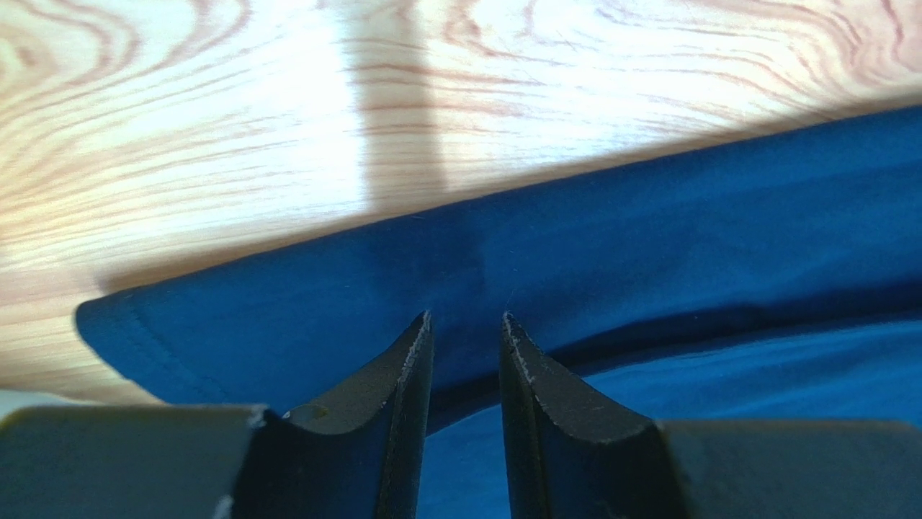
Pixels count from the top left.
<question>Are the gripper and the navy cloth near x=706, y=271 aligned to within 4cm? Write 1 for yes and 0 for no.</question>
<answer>0</answer>
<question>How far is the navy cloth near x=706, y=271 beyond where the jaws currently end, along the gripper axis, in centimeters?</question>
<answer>Close to 2.3cm.</answer>
